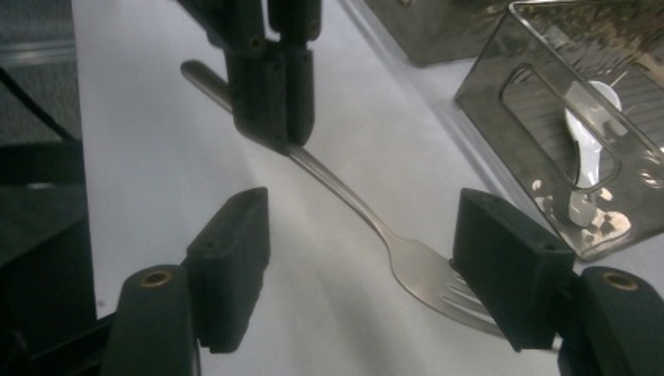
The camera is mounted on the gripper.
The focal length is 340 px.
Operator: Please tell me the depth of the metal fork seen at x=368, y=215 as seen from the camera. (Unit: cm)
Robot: Roughly 19.4 cm
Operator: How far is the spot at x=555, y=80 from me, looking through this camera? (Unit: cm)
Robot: Roughly 19.1 cm
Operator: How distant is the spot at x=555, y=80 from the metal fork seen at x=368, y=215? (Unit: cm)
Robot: Roughly 13.0 cm
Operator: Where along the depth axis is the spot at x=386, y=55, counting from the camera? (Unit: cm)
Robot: Roughly 28.7 cm
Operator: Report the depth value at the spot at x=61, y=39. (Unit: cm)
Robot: Roughly 118.2 cm
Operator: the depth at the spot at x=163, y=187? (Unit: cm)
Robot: Roughly 18.6 cm
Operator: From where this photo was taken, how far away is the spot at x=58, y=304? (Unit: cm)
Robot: Roughly 19.1 cm
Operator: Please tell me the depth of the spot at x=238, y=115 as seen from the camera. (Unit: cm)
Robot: Roughly 13.7 cm
